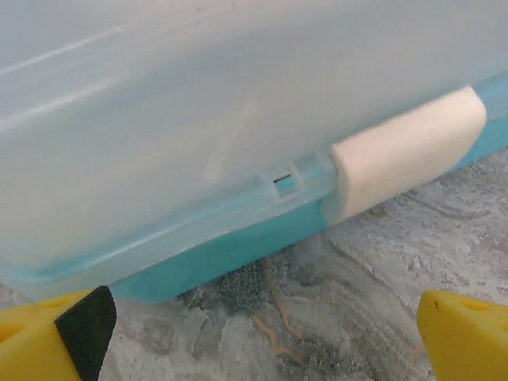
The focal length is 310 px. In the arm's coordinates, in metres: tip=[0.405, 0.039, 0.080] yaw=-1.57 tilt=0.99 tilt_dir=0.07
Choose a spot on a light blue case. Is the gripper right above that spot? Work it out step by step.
Light blue case: at (198, 119)
Spot straight below the gripper: (277, 333)
Gap right in the image ~ -0.011 m
Gap up in the image ~ 0.038 m
Image right, in the arm's axes = (cos(yaw), sin(yaw)) = (cos(-1.57), sin(-1.57)) = (0.001, -1.000)
Image up, in the arm's axes = (-sin(yaw), cos(yaw)) = (1.000, 0.001)
Move = gap right * image right + gap up * image up = -0.011 * (0.001, -1.000) + 0.038 * (1.000, 0.001) = (0.038, 0.011) m
Target = tip + move = (0.405, 0.039) + (0.038, 0.011) = (0.443, 0.050) m
Length of the move = sqrt(0.038**2 + 0.011**2) = 0.040 m
Lined up (within 0.02 m)? 0.040 >= 0.02, so no
